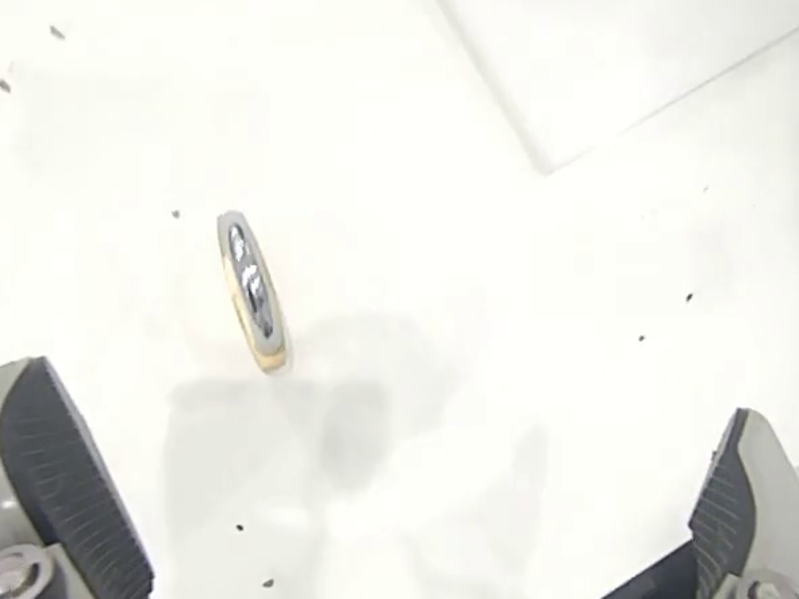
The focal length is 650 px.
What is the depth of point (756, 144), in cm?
25.8
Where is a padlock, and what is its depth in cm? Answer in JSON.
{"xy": [256, 291], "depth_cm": 19.8}
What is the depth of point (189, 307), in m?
0.210
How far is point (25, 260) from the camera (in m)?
0.198
